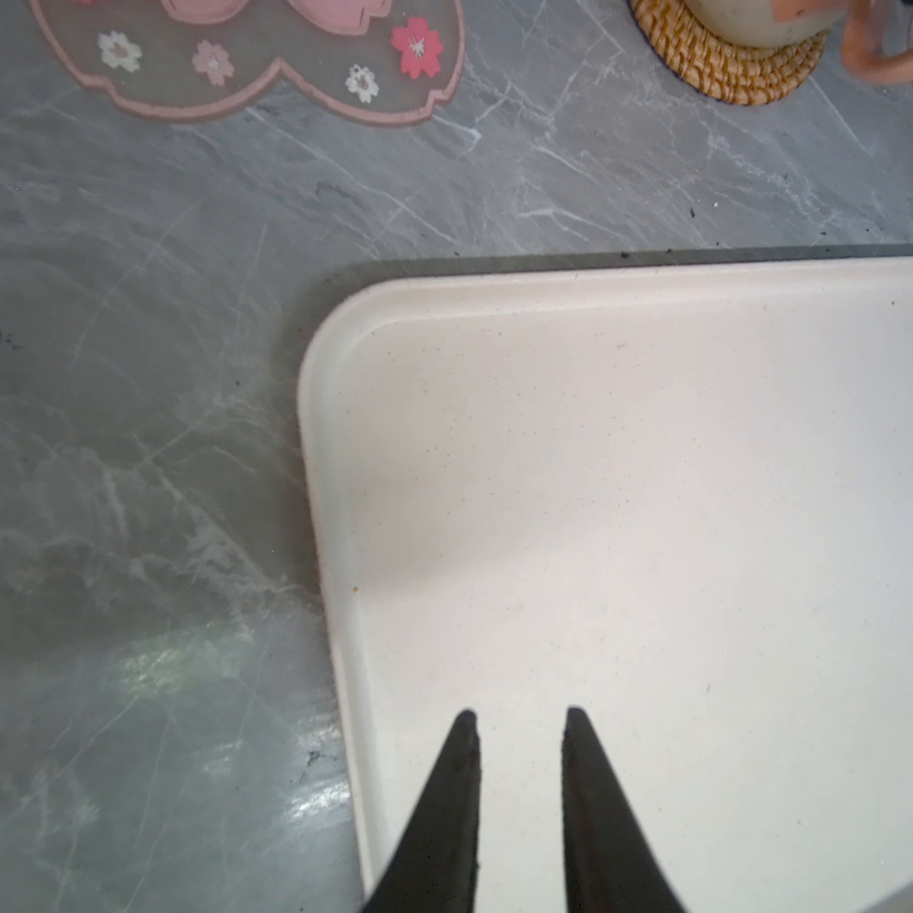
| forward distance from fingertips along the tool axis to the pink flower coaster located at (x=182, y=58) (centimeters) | 11.9 |
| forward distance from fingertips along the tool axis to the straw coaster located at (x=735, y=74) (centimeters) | 18.1 |
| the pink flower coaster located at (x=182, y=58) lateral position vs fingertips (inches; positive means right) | -3.8 |
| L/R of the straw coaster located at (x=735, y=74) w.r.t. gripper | right |
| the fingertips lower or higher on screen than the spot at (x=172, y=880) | higher |
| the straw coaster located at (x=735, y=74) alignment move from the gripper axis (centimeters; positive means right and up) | [8.8, 12.1] |
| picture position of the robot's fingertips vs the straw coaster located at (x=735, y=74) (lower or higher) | lower |
